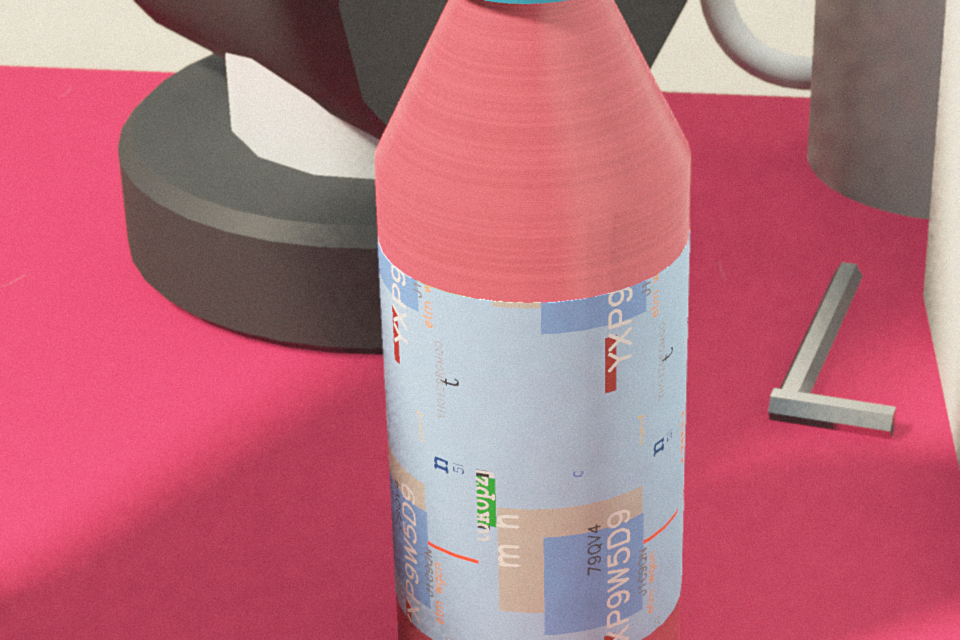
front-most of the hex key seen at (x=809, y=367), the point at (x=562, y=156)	the point at (x=562, y=156)
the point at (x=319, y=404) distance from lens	535 millimeters
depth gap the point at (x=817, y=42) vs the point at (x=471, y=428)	227 millimeters
